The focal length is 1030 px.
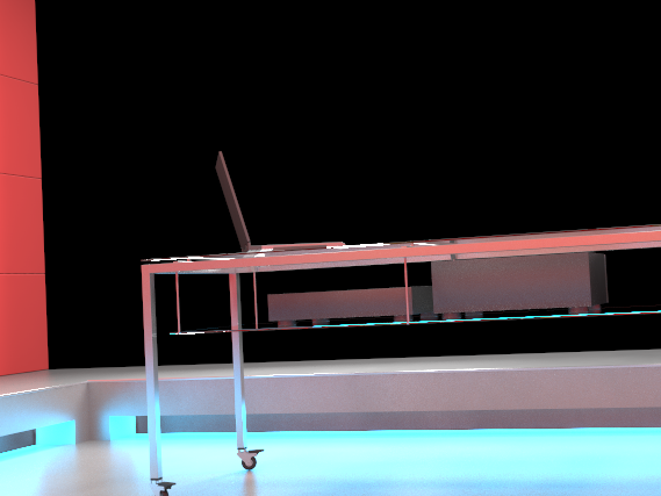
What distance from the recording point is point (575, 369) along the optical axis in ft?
12.2

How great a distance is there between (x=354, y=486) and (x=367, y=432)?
3.71 feet

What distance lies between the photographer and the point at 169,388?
171 inches

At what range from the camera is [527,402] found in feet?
12.4

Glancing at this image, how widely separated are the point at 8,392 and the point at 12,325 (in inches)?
47.2

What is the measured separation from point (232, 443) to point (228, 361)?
41.7 inches

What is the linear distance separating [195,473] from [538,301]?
1.38m

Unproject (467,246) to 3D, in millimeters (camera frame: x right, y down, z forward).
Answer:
(351, -3, 2614)

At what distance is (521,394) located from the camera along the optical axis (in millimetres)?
3779

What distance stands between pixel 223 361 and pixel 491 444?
1869 millimetres

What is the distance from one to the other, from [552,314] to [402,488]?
0.69 meters

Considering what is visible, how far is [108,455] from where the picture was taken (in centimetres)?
398

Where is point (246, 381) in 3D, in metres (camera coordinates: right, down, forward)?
(-0.33, 0.54, 4.20)

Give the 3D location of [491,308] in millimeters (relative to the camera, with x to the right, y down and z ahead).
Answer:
(434, 163, 2742)

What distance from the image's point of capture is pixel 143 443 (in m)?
4.28

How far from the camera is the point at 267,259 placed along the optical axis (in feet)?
9.27

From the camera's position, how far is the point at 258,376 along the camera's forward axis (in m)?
4.18

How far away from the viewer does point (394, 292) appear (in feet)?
9.34
